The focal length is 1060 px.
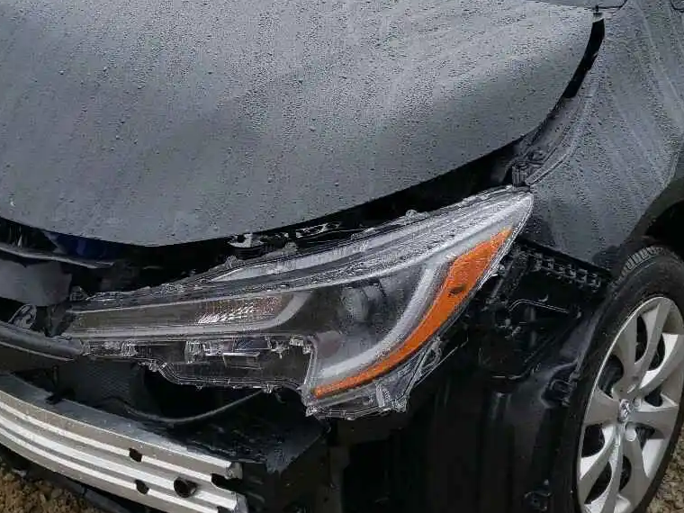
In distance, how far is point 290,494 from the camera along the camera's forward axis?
5.73ft

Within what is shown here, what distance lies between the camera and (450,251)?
5.42ft

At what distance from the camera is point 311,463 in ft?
5.75

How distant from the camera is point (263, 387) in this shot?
1698mm

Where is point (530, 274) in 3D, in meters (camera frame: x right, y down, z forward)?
(0.32, 0.03, 1.80)

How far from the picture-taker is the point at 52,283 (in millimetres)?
1830

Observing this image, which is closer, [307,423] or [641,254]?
[307,423]

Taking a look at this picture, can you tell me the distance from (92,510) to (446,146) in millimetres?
1320

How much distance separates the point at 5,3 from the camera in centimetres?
216

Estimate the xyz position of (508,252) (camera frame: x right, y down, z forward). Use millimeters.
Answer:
(275, -7, 1747)

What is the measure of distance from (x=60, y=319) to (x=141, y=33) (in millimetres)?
560

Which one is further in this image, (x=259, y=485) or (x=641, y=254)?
(x=641, y=254)

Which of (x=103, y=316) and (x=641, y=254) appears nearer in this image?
(x=103, y=316)

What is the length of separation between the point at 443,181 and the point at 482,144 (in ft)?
0.36

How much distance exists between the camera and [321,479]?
1.80 m

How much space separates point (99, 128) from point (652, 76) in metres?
1.06

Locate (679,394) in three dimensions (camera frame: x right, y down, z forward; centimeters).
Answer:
(76, 31, 240)

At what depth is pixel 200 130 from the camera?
5.81 feet

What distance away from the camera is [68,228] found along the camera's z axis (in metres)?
1.77

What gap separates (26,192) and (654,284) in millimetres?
1211

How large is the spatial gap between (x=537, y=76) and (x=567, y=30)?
167 mm
